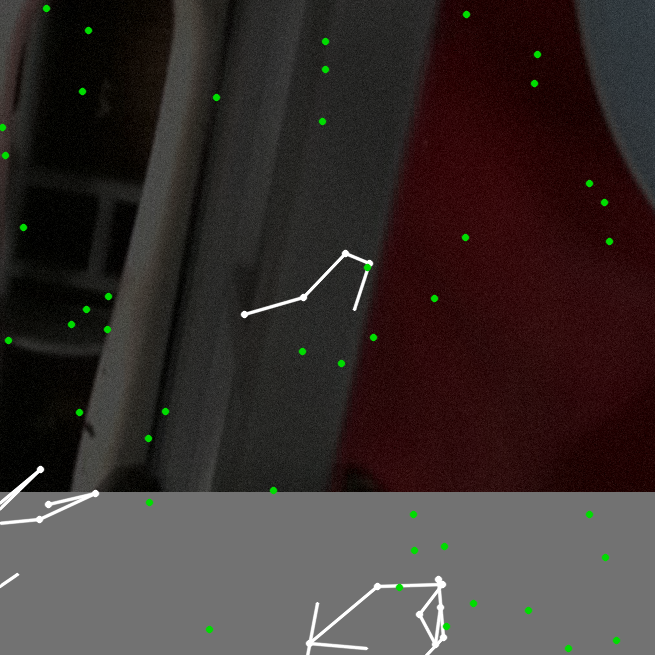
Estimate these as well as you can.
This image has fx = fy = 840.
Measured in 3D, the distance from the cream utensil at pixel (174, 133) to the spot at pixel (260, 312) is 2.5 in.
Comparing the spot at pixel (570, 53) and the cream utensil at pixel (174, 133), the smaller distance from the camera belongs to the cream utensil at pixel (174, 133).
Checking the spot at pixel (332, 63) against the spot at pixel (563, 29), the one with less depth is the spot at pixel (332, 63).
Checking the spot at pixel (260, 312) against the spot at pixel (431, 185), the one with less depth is the spot at pixel (260, 312).
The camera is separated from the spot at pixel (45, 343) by 6.2 in.
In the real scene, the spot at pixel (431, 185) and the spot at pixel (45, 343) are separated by 3.3 in, point to point.
